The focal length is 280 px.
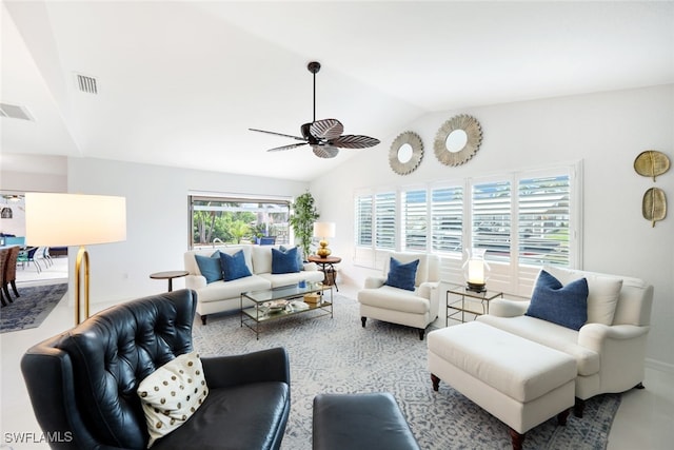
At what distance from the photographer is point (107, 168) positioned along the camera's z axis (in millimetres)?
4504

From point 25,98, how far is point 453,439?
14.3ft

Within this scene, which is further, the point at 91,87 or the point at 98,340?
the point at 91,87

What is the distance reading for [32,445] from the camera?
1.73 metres

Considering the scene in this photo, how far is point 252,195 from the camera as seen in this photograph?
6043 millimetres

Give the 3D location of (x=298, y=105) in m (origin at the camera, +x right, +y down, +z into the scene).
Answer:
(-0.50, -1.55, 3.64)

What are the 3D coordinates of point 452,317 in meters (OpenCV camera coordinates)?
(1.57, 1.26, 3.80)

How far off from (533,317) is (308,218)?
4558 mm

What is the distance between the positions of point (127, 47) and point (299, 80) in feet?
5.27

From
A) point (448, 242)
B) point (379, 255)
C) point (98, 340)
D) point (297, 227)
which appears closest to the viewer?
point (98, 340)

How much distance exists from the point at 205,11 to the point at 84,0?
84cm

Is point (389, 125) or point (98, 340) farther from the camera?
point (389, 125)

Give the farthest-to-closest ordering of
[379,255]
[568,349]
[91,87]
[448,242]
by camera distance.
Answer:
[379,255], [448,242], [91,87], [568,349]

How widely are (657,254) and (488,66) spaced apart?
2.32 m

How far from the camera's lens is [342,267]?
5.93m

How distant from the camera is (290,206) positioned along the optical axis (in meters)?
6.69

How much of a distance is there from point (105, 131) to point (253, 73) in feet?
7.54

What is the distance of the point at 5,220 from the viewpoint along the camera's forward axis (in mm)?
8492

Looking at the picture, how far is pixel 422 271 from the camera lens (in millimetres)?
3846

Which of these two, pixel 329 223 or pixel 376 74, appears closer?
pixel 376 74

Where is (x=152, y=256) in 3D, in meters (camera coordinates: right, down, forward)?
(-3.21, 0.55, 4.85)

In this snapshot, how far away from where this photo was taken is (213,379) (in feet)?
5.45

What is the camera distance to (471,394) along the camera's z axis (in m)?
1.94
